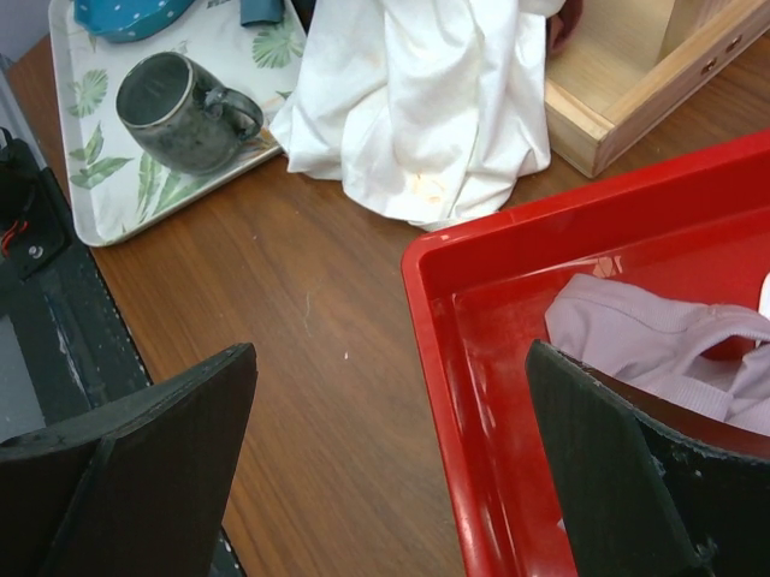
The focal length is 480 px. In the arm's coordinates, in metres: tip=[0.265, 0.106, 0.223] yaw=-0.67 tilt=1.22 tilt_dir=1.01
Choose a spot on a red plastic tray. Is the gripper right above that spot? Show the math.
Red plastic tray: pixel (677, 228)
Where the gripper would land: (474, 410)
Error right in the image ≈ 0.148 m
Error up in the image ≈ 0.121 m
Image right, in the arm's axes = (cos(yaw), sin(yaw)) = (cos(-0.67), sin(-0.67)) = (0.784, -0.621)
Image up, in the arm's axes = (-sin(yaw), cos(yaw)) = (0.621, 0.784)
Move = error right * image right + error up * image up = 0.148 * (0.784, -0.621) + 0.121 * (0.621, 0.784) = (0.191, 0.003) m
New position = tip + move = (0.265, 0.106) + (0.191, 0.003) = (0.456, 0.109) m
Distance to move = sqrt(0.191^2 + 0.003^2) = 0.191 m
Lined up (within 0.02 m)? 0.191 >= 0.02, so no
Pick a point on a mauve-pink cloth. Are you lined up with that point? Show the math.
Mauve-pink cloth: pixel (645, 339)
Where the gripper would land: (474, 410)
Error right in the image ≈ 0.111 m
Error up in the image ≈ 0.039 m
Image right, in the arm's axes = (cos(yaw), sin(yaw)) = (cos(-0.67), sin(-0.67)) = (0.784, -0.621)
Image up, in the arm's axes = (-sin(yaw), cos(yaw)) = (0.621, 0.784)
Move = error right * image right + error up * image up = 0.111 * (0.784, -0.621) + 0.039 * (0.621, 0.784) = (0.111, -0.038) m
New position = tip + move = (0.265, 0.106) + (0.111, -0.038) = (0.376, 0.068) m
Distance to move = sqrt(0.111^2 + (-0.038)^2) = 0.117 m
Lined up (within 0.02 m)? 0.117 >= 0.02, so no
